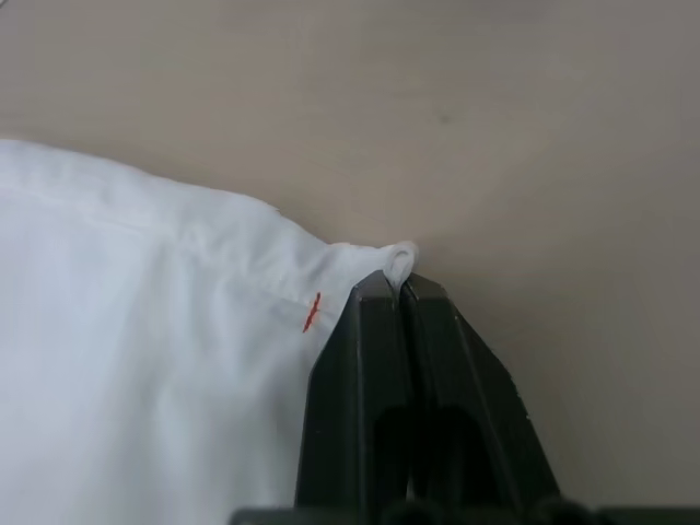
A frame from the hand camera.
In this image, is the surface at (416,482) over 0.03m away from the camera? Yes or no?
yes
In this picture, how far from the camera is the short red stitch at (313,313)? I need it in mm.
98mm, roughly.
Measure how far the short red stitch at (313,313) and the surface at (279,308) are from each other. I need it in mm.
It comes to 8mm.
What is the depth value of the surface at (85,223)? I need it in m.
That's 0.112m.
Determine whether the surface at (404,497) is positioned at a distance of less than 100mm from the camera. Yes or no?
yes
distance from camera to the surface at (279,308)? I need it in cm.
Looks like 9.9cm.
